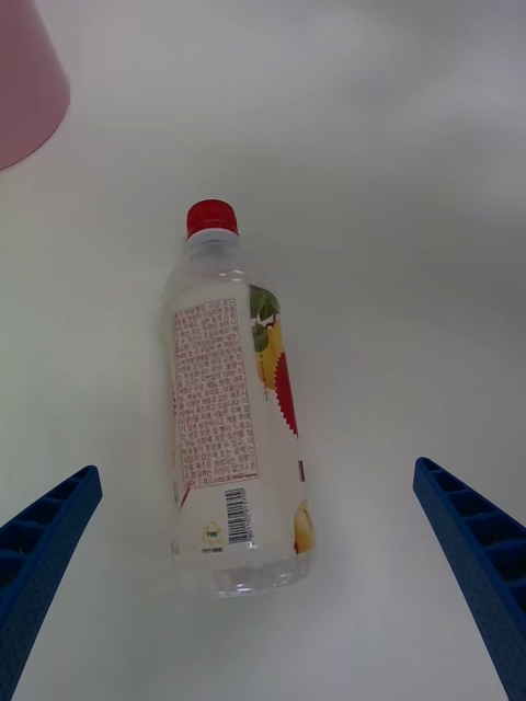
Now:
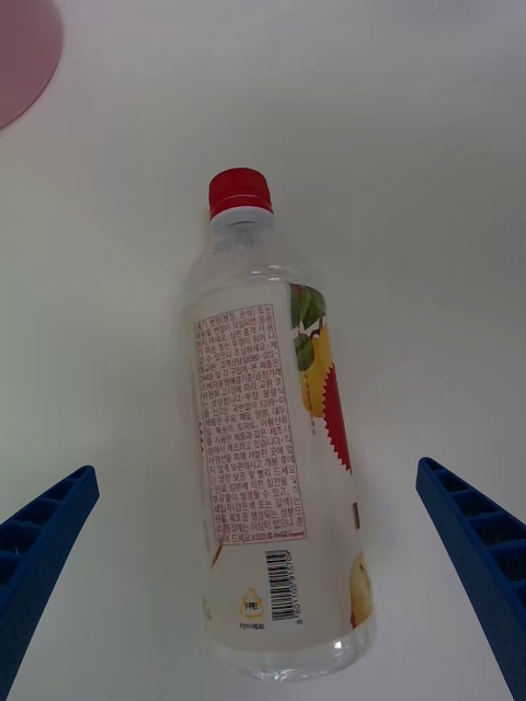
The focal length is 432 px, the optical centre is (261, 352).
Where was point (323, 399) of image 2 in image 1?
[275, 375]
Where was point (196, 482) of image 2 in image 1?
[168, 459]
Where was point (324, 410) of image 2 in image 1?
[276, 384]
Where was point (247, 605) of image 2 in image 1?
[208, 534]
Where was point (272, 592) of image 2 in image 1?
[229, 522]
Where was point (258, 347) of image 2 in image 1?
[222, 331]
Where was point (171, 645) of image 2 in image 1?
[140, 604]
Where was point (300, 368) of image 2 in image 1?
[257, 349]
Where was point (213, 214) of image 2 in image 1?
[189, 234]
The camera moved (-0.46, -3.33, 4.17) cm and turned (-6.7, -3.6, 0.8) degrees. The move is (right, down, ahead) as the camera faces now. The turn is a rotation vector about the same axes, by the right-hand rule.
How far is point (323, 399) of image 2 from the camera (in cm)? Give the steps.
Same point in image 1: (275, 375)
Lens distortion: small
With the camera's turn undone = (275, 375) rotated by (6.7, 3.6, -0.8) degrees = (302, 324)
Parallax in y = 324 - 399 = -75 px
Pixels from centre = 324 - 352 = -28 px
Depth = (focal length * move down - pixels from centre * move ahead) / parallax = (432 * (-3.33) - (-28) * 4.17) / (-75) = (-1438.56 - (-116.76)) / (-75) = -1321.8 / (-75) = 17.6 cm
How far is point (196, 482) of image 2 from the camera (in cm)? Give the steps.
Same point in image 1: (168, 459)
Lens distortion: small
With the camera's turn undone = (168, 459) rotated by (6.7, 3.6, -0.8) degrees = (199, 407)
Parallax in y = 407 - 482 = -75 px
Pixels from centre = 407 - 352 = 55 px
Depth = (focal length * move down - pixels from centre * move ahead) / parallax = (432 * (-3.33) - 55 * 4.17) / (-75) = (-1438.56 - 229.35) / (-75) = -1667.91 / (-75) = 22.2 cm
